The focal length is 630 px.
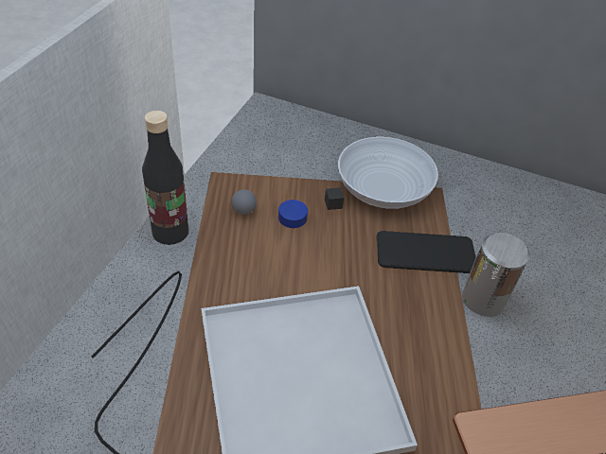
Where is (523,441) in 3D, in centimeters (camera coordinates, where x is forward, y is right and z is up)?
(80.2, 27.9, -27.2)

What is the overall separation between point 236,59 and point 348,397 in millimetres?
1939

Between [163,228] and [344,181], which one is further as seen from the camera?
[344,181]

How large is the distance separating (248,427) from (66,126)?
2.057ft

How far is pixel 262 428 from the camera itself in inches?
31.43

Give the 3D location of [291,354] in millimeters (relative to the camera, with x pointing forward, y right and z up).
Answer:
(878, -17, -179)

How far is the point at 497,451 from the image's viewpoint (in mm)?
789

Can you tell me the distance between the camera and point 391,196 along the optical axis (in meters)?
1.117

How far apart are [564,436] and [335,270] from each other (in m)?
0.393

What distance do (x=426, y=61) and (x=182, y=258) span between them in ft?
1.853

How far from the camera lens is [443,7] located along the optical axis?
1064mm

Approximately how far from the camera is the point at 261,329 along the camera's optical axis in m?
0.903

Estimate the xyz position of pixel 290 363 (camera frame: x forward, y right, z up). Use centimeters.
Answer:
(86.7, -1.8, -18.9)

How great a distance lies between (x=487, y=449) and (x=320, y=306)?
0.299 m

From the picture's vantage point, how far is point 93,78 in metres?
1.120

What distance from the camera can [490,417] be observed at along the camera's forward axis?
82.1 cm

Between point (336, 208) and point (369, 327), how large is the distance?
0.840 feet

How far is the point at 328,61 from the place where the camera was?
1221mm

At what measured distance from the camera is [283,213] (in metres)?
1.045
